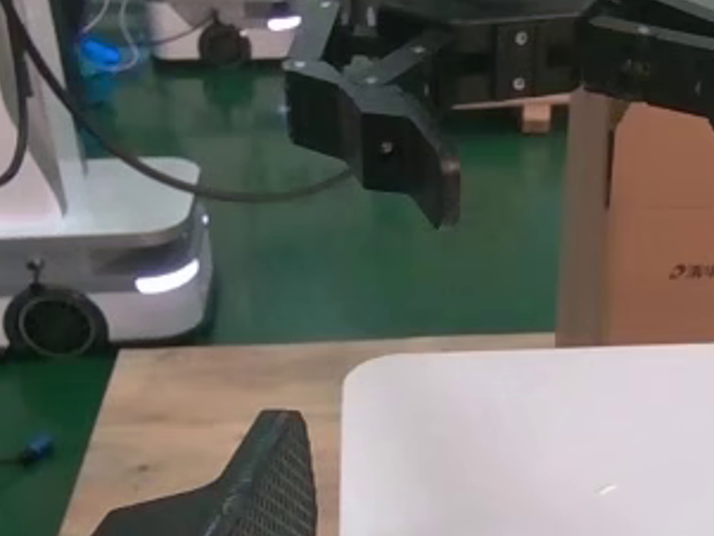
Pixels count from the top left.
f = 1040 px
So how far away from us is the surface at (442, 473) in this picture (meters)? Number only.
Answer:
0.72
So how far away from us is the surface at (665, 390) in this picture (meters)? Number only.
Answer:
0.79
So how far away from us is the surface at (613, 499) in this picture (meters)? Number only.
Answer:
0.69
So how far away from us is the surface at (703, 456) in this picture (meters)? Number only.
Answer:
0.72
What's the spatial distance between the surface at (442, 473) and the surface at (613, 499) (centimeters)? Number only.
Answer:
12
